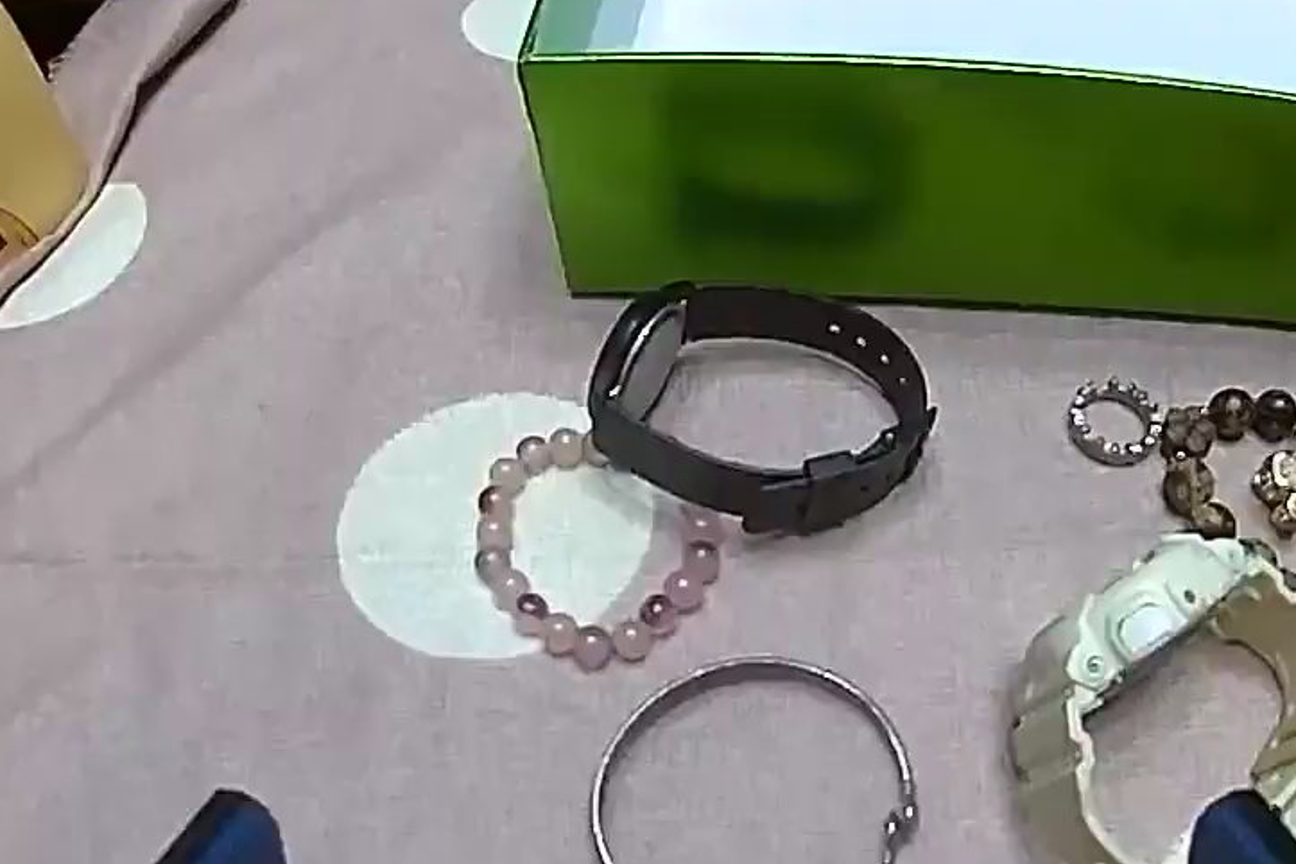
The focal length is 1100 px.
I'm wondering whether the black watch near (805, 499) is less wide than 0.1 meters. yep
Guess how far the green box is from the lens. 0.339 meters
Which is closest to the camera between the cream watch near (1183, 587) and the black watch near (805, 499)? the cream watch
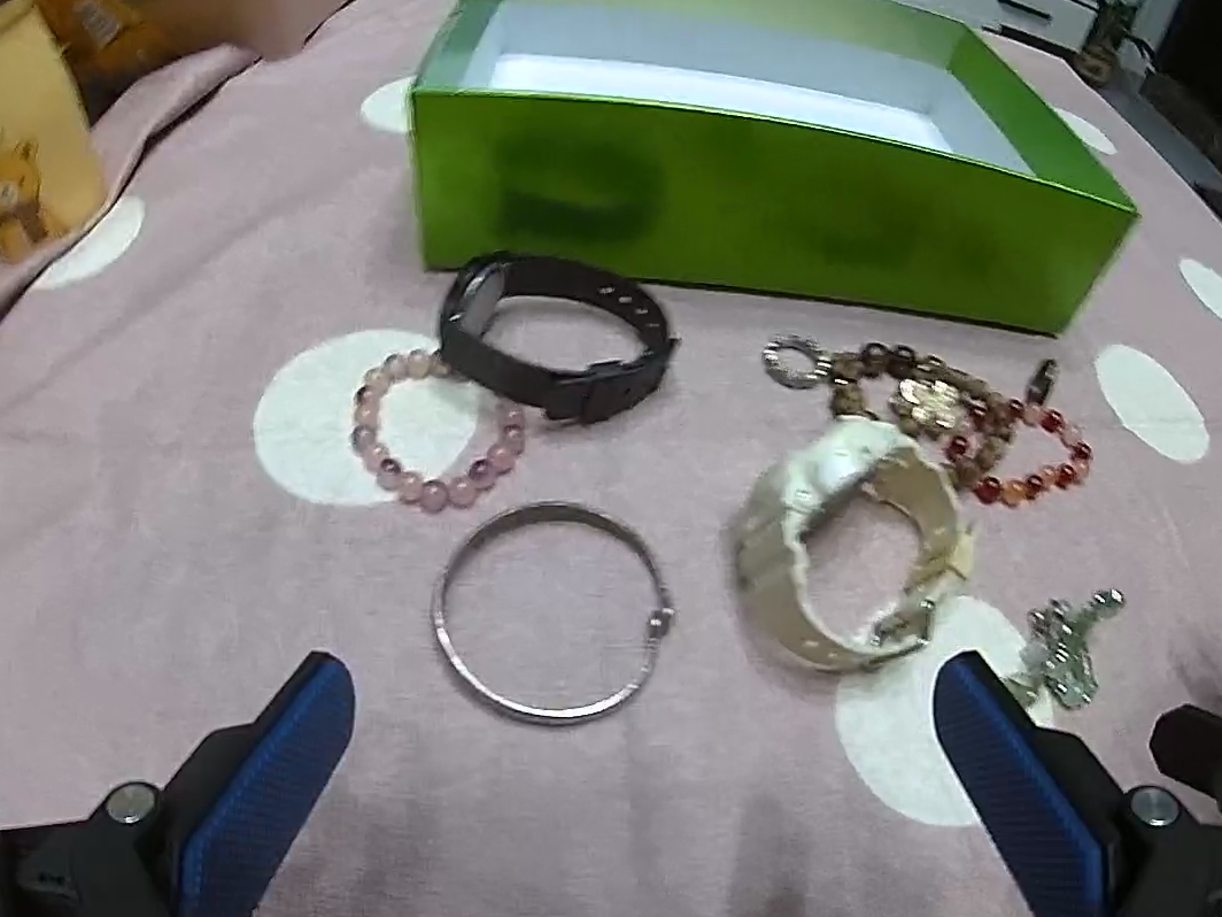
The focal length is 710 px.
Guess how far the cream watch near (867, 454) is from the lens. 0.170 meters
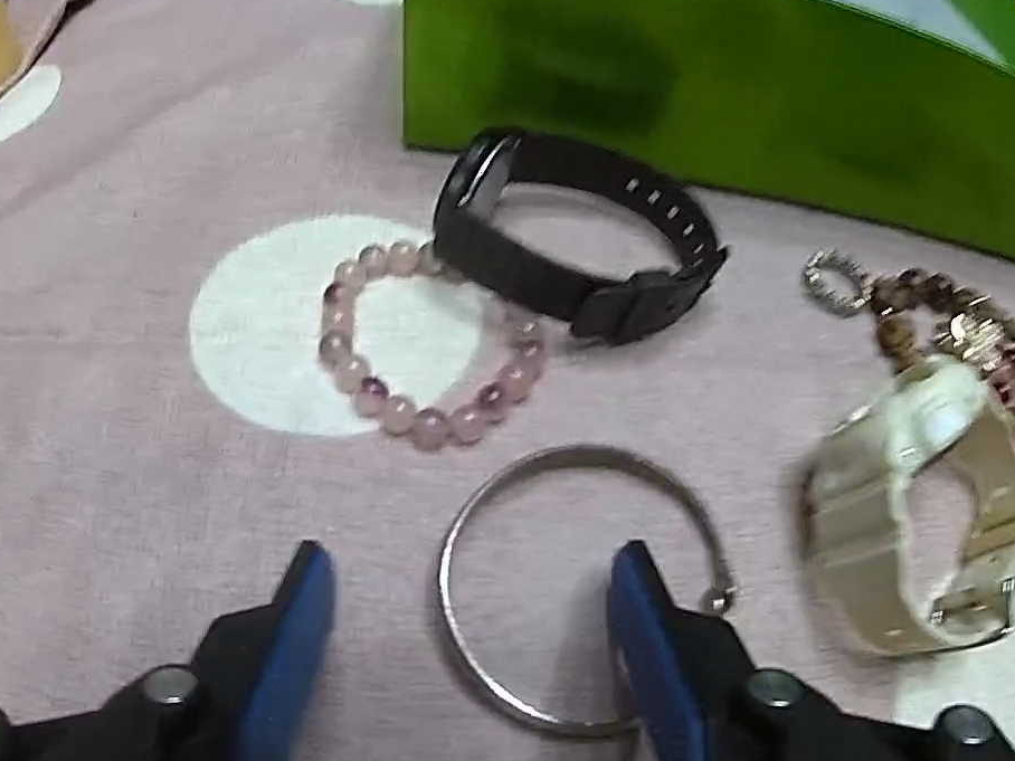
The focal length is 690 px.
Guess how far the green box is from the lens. 0.153 meters
